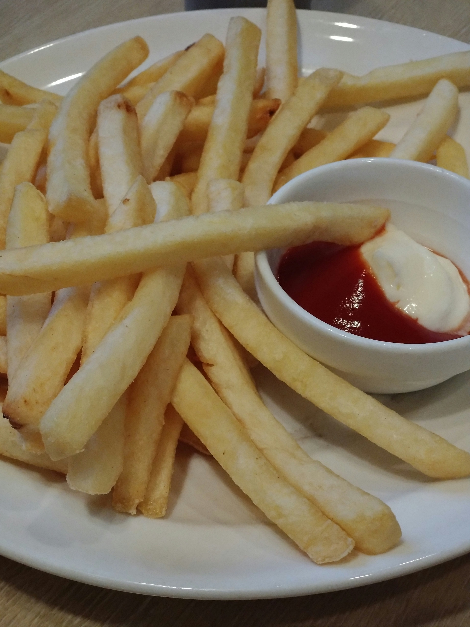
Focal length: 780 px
Query: open gripper how much for the crispy fried potato @ (x=254, y=469)?
Result: 1.0 cm.
Query: Please tell me the depth of the french fry @ (x=277, y=440) as seen from the camera.
Result: 20.9 cm.
